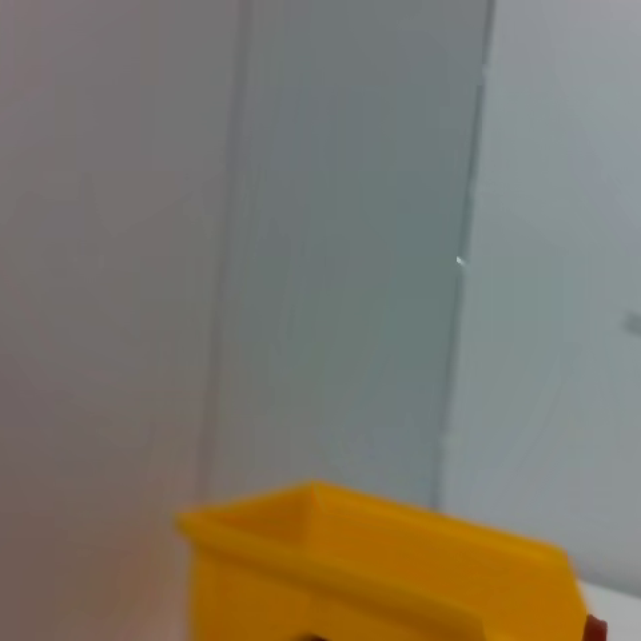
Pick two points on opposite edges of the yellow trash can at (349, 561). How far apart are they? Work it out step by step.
True span: about 21.5 cm
Edges: (194, 561), (566, 561)
Span in the image = 566 - 194 = 372 px
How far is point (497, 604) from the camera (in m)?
0.498
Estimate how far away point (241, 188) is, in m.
0.567
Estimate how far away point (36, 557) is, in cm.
45.0
